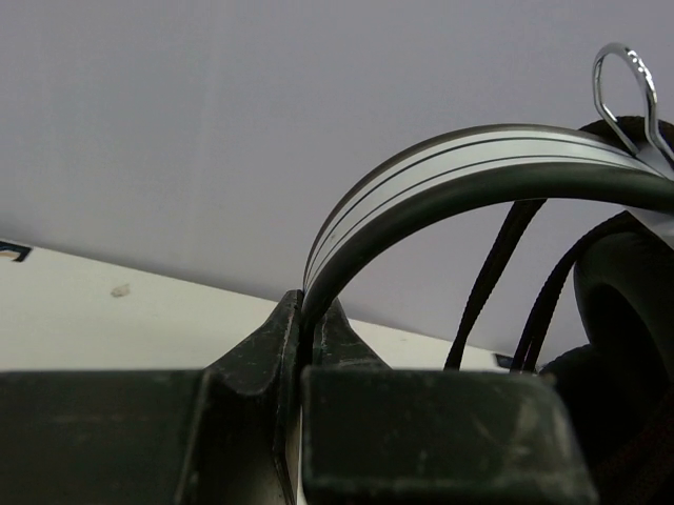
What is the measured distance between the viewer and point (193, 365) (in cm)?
61.8

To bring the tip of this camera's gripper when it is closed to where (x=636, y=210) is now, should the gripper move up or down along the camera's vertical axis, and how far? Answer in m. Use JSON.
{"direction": "up", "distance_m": 0.028}

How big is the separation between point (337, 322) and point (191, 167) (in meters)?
0.515

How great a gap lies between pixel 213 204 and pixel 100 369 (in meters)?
0.280

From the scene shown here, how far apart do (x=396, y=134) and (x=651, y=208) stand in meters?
0.460

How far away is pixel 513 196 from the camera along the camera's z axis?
91 millimetres

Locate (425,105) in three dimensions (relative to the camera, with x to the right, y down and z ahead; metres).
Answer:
(0.119, -0.185, 0.505)

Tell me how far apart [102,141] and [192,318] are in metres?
0.295

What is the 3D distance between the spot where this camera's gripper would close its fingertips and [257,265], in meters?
0.566

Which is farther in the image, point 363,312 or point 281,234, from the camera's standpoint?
point 363,312

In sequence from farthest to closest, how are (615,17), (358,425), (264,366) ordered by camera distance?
1. (615,17)
2. (264,366)
3. (358,425)

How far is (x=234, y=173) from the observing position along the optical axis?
0.574 m

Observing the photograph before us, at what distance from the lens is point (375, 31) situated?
44.9 cm

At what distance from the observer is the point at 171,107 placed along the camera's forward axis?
50.8cm

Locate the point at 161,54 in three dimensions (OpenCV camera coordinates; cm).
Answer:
(-19.0, -22.9, 46.4)

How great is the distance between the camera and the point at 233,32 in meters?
0.448

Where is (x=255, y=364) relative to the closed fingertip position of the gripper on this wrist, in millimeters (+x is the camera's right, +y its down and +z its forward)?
(-10, 5, -65)

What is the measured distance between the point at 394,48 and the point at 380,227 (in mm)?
430

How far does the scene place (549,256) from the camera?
0.673 metres

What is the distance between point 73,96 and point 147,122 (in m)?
0.089

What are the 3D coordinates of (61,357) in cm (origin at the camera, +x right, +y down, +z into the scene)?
(-36.9, 13.9, 56.4)

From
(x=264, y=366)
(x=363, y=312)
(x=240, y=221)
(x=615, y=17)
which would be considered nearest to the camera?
(x=264, y=366)

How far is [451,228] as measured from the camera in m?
0.638

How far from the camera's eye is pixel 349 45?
1.505ft

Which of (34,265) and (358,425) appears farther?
(34,265)

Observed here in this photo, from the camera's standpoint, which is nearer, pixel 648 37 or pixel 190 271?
pixel 648 37

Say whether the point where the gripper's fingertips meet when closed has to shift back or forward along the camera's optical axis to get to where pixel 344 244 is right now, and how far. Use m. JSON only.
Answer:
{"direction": "back", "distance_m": 0.044}
